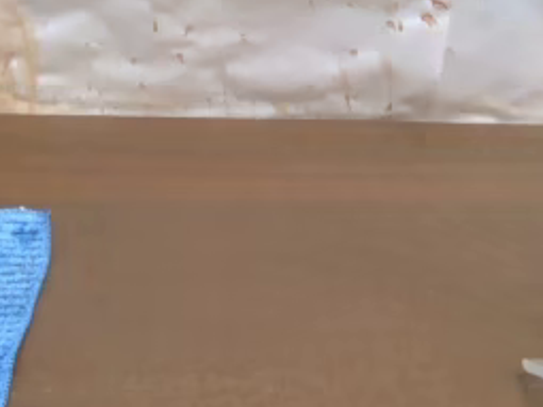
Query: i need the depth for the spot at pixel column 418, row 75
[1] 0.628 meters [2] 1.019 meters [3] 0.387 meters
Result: [1]
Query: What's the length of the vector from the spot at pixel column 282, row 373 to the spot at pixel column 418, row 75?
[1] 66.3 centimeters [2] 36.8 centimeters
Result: [2]
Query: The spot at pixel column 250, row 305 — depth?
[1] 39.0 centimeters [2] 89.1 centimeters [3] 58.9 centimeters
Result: [1]
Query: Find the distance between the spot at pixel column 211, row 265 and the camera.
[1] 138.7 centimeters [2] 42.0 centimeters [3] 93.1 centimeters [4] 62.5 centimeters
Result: [2]
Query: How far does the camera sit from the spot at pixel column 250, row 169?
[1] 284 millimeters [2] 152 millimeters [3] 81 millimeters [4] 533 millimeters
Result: [4]
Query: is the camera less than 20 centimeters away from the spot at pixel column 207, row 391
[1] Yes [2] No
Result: [2]
